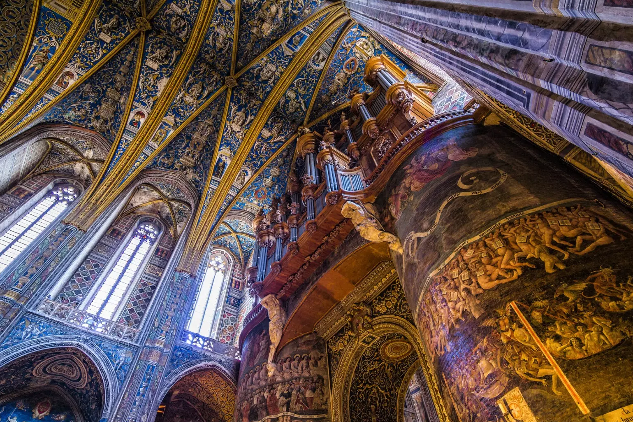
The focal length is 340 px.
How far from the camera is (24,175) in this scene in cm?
1036

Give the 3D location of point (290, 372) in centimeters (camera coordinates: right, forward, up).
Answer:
(-50, 662, -318)

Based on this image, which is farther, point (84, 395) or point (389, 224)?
point (84, 395)

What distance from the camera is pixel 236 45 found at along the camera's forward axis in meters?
10.8

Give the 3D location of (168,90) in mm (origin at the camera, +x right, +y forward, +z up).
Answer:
(-4781, 10886, 3903)

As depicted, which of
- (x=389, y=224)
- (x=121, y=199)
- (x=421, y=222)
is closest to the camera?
(x=421, y=222)

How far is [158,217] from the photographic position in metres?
12.5

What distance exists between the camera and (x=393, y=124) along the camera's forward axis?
24.8 ft

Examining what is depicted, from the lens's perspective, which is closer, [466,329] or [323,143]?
[466,329]

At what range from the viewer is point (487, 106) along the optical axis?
4571 millimetres

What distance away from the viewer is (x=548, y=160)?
13.4 feet

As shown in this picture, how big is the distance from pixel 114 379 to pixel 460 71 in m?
8.42

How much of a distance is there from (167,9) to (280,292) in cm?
908

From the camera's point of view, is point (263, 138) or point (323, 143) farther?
point (263, 138)

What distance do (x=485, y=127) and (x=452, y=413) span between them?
3875mm

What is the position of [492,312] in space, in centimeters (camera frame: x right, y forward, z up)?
(163, 311, -94)

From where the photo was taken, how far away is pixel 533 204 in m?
3.46

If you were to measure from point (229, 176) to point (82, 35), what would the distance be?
5664 mm

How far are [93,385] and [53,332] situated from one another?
1437mm

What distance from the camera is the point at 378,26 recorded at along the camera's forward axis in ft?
19.3

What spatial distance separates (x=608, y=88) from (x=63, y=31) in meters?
12.4

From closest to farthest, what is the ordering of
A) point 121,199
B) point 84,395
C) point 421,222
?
point 421,222, point 84,395, point 121,199

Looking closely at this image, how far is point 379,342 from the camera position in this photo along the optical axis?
6391mm
